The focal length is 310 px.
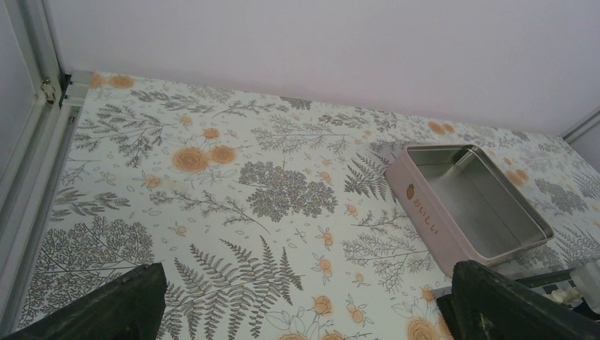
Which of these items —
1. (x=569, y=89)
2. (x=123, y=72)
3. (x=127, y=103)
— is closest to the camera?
(x=127, y=103)

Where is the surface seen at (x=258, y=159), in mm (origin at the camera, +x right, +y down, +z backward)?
(-56, -12, -403)

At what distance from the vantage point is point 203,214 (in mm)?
324

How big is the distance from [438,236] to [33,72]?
55.1 cm

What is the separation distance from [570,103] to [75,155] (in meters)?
0.992

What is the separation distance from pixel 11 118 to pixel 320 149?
0.375 metres

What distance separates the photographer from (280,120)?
18.55 inches

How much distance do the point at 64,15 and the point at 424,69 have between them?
21.17 inches

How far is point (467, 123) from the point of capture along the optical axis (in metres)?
0.697

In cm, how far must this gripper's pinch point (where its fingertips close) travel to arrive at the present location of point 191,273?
22.3

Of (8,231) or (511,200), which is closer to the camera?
(8,231)

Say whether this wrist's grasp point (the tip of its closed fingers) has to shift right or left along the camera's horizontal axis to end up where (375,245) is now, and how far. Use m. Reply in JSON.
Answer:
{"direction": "right", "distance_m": 0.090}

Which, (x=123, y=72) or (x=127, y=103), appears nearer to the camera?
(x=127, y=103)

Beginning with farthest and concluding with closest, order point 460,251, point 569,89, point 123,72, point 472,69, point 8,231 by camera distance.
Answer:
point 569,89, point 472,69, point 123,72, point 460,251, point 8,231

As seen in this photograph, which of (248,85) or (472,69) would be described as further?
(472,69)

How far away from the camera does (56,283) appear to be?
242mm

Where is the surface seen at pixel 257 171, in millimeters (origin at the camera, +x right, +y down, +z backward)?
(-56, 3, -389)

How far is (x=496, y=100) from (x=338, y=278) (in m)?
0.574

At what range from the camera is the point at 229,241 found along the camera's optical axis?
315 millimetres

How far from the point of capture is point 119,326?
0.073 metres

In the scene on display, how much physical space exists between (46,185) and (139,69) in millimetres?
204

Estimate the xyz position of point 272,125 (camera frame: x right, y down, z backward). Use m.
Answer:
(-0.042, -0.064, -0.457)

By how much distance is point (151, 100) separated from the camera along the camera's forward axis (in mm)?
406

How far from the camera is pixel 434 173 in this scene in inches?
20.53

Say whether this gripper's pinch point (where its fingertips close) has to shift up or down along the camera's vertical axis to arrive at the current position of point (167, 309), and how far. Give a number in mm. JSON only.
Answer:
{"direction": "down", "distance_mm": 84}

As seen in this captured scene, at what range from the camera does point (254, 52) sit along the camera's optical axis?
0.453m

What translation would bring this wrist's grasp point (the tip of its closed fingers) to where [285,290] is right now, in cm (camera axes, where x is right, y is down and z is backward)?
(-1.7, 8.5, -20.7)
